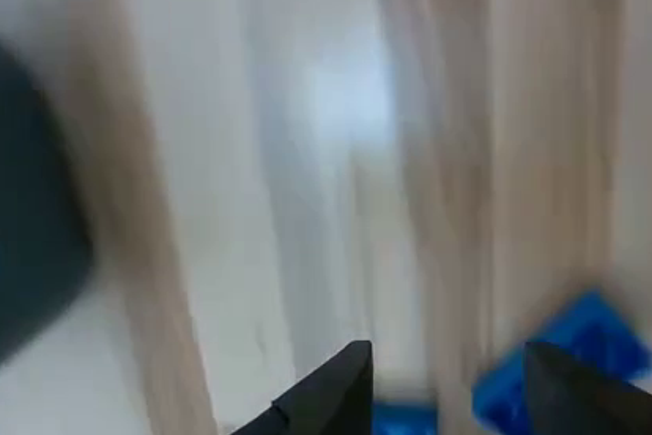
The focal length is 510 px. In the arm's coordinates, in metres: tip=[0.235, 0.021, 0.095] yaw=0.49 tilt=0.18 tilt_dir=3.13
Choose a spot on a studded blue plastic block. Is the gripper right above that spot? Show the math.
Studded blue plastic block: at (589, 330)
Spot straight below the gripper: (464, 264)
Gap right in the picture ≈ 0.045 m
Gap up in the picture ≈ -0.018 m
Picture right, in the arm's axes = (cos(yaw), sin(yaw)) = (cos(0.49), sin(0.49)) = (0.882, 0.471)
Picture up, in the arm's axes = (-sin(yaw), cos(yaw)) = (-0.471, 0.882)
Move = gap right × picture right + gap up × picture up = 0.045 × (0.882, 0.471) + (-0.018) × (-0.471, 0.882) = (0.048, 0.005) m
Goal = tip + move = (0.235, 0.021) + (0.048, 0.005) = (0.283, 0.026) m
Distance to move = √(0.048² + 0.005²) = 0.048 m
Lined up (within 0.02 m)? 0.048 ≥ 0.02, so no
